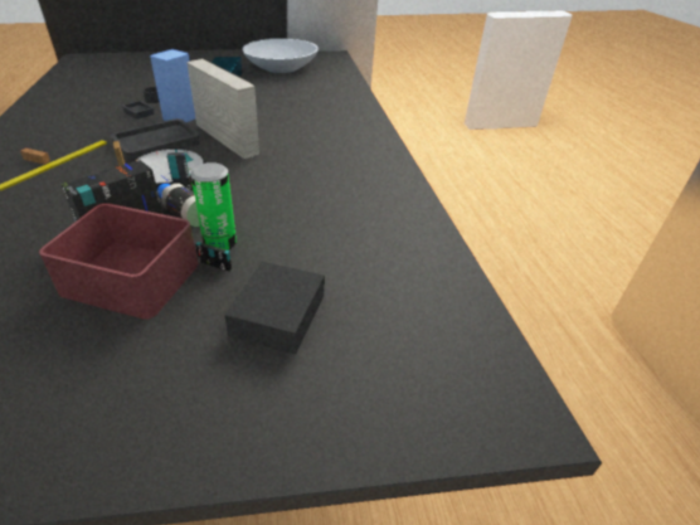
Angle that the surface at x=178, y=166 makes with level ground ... 90 degrees
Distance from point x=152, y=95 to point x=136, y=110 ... 7.2 centimeters
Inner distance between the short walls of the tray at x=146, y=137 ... 15.2 centimeters
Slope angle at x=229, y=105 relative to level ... 90 degrees
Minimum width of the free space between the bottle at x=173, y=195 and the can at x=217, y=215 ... 4.2 centimeters
